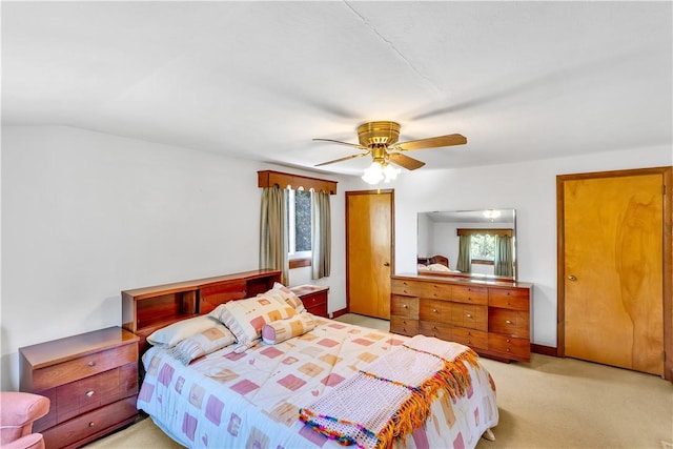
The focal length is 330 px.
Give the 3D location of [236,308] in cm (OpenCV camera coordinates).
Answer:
(-88, 74, 288)

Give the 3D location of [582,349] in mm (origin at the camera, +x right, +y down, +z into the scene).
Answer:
(2736, 1395, 3658)

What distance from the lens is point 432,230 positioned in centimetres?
463

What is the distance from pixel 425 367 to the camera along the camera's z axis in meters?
2.12

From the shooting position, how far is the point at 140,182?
9.67 ft

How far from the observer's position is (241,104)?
202cm

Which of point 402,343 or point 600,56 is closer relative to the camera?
point 600,56

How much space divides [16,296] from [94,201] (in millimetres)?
826

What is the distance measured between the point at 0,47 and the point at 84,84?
0.43 m

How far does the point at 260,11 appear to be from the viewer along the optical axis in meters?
1.11

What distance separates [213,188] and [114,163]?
0.95 m

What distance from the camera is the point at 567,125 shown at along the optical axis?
250 cm

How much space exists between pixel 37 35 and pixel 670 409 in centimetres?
469

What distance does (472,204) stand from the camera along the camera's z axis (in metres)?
4.34

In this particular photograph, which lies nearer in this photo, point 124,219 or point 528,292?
point 124,219

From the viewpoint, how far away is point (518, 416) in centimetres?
261

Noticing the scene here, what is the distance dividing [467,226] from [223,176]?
3.13m

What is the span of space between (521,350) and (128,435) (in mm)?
3682

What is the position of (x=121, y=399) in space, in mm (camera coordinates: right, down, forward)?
(-1588, 1289, 2424)

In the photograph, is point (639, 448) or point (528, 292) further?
point (528, 292)

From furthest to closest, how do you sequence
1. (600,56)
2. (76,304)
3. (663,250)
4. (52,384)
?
(663,250)
(76,304)
(52,384)
(600,56)

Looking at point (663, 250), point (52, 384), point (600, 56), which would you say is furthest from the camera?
point (663, 250)

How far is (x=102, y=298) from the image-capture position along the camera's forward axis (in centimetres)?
270
